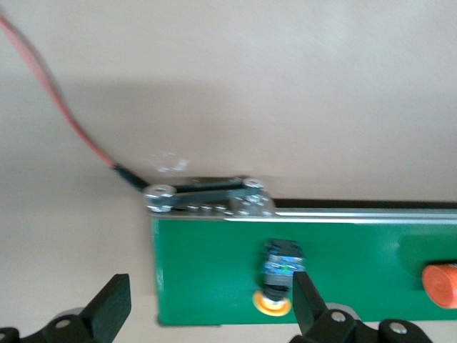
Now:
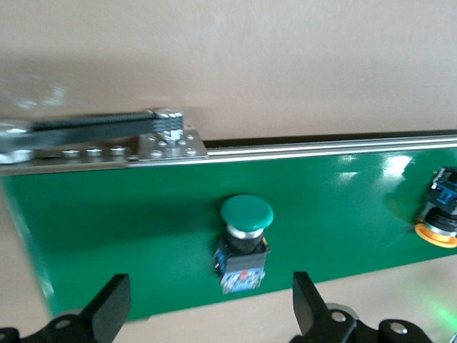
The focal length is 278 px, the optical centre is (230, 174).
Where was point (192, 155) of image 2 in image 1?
[265, 214]
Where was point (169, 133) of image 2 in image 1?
[251, 196]
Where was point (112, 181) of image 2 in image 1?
[215, 228]
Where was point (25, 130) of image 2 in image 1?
[171, 193]
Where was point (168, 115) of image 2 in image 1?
[253, 186]
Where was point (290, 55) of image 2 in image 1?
[343, 143]
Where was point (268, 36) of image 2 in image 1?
[327, 131]
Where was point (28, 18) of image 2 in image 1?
[175, 122]
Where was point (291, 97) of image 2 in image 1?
[342, 172]
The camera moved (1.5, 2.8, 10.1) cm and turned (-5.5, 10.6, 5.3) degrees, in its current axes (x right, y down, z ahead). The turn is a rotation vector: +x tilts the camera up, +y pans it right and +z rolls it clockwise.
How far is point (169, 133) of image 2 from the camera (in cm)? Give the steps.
In image 1: (251, 196)
Lens distortion: small
Corrected for the turn = (251, 196) rotated by (5.5, -10.6, -5.3) degrees = (200, 170)
Parallax in y = 170 - 133 = 37 px
Pixels from centre = 170 - 174 = -4 px
Depth = (focal length · move down - pixels from centre · move ahead) / parallax = (278 · 2.8 - (-4) · 10.1) / 37 = (778.4 - (-40.4)) / 37 = 818.8 / 37 = 22.1 cm
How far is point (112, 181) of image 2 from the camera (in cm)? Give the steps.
In image 1: (215, 228)
Lens distortion: small
Corrected for the turn = (215, 228) rotated by (5.5, -10.6, -5.3) degrees = (167, 205)
Parallax in x = 167 - 112 = 55 px
Pixels from centre = 167 - 230 = -63 px
Depth = (focal length · move right - pixels from centre · move ahead) / parallax = (278 · 1.5 - (-63) · 10.1) / 55 = (417 - (-636.3)) / 55 = 1053.3 / 55 = 19.2 cm
